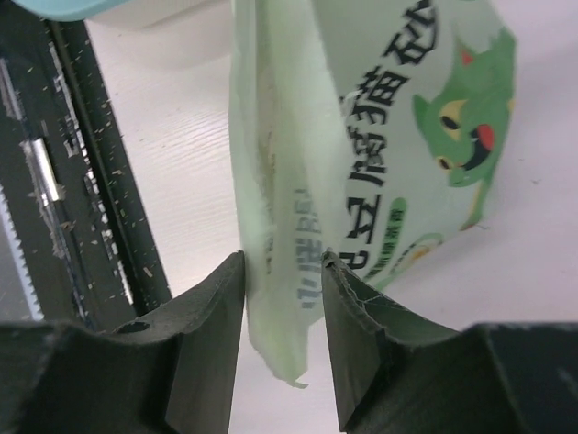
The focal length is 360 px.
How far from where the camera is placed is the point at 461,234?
31.9 cm

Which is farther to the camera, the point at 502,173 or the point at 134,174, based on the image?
the point at 134,174

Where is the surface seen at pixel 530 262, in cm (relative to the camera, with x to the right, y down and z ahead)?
(21.2, 4.0, 31.1)

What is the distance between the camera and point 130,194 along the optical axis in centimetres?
37.7

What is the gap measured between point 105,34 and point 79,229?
20.8cm

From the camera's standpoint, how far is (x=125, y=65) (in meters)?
0.37

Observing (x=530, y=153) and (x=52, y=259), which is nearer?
(x=530, y=153)

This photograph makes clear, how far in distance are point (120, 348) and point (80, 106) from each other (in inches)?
16.38

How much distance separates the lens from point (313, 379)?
35.1 centimetres

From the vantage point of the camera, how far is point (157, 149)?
366 millimetres

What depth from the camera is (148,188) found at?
14.59 inches

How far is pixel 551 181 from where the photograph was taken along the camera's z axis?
0.30 meters

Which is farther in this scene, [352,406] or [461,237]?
[461,237]

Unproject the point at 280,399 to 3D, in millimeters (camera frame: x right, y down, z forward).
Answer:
(-9, 184, 358)

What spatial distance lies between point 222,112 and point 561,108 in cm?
30.0

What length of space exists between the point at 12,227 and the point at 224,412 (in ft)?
1.37

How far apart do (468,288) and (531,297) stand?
0.05 metres

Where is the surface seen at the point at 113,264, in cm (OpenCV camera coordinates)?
(-18.9, 5.1, 38.2)

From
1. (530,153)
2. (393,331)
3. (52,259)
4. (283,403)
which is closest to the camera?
(393,331)

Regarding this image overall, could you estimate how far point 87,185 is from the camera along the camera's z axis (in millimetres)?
382

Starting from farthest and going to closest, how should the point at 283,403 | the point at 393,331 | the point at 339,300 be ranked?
the point at 283,403 > the point at 339,300 > the point at 393,331

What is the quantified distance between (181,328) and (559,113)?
1.167ft

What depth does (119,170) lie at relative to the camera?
37.7cm
